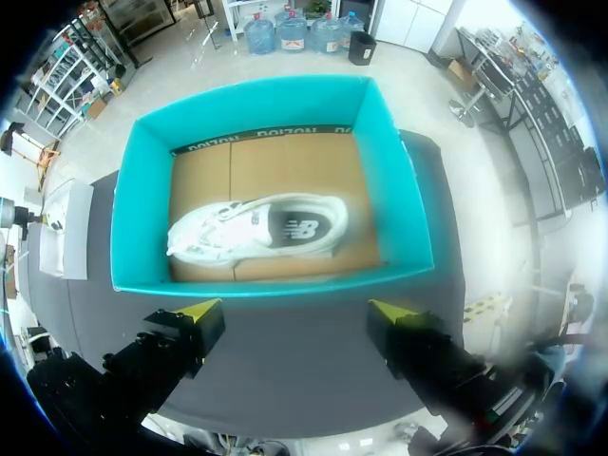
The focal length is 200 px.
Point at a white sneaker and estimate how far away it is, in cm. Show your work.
Location: (218, 235)
Opposite edges: (253, 200), (260, 258)
Size in the image = √((260 − 253)² + (258 − 200)²) = 58 px
Real size ≈ 7.3 cm
Distance from the camera = focal length × real size / size in the image = 200 × 7.3 / 58 = 25.2 cm
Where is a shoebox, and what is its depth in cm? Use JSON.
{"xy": [319, 135], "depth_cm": 36.5}
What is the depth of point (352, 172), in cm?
35.3
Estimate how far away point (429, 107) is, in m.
1.258
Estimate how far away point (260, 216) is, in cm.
23.5
